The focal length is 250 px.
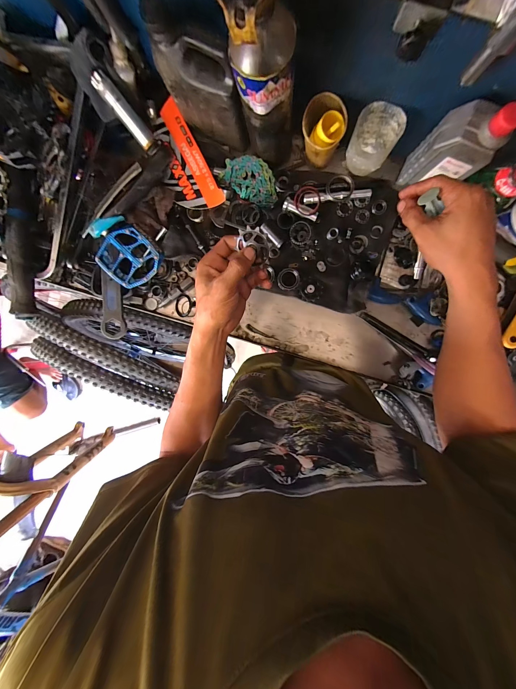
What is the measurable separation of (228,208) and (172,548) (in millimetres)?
535

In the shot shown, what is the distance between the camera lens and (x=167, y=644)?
143 mm

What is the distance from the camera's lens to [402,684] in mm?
116

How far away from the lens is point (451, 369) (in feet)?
1.078

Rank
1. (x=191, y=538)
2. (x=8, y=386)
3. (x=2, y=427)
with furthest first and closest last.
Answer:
1. (x=2, y=427)
2. (x=8, y=386)
3. (x=191, y=538)

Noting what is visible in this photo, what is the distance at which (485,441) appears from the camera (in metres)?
0.299

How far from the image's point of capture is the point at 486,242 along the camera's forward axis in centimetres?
26.6

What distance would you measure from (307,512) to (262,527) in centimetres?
3.6

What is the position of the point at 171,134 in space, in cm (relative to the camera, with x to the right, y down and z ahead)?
(-16.4, -39.8, 46.9)

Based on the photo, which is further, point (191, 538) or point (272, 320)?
point (272, 320)

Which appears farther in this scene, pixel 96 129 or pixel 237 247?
pixel 96 129

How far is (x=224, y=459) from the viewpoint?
0.256 meters

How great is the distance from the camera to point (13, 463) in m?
0.722

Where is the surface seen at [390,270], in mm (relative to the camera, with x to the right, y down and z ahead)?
(268, -150, 499)

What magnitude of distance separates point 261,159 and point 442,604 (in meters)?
0.589

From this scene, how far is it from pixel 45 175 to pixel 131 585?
0.626 meters

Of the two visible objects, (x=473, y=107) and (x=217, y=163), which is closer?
(x=473, y=107)

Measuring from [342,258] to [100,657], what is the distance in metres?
0.574

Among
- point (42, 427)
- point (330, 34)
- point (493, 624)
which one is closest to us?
point (493, 624)

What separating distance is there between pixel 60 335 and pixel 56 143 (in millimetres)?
521

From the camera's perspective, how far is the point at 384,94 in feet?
1.195

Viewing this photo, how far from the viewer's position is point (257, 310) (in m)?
0.532

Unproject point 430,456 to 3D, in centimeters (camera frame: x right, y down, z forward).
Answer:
(18.0, 11.7, 25.6)
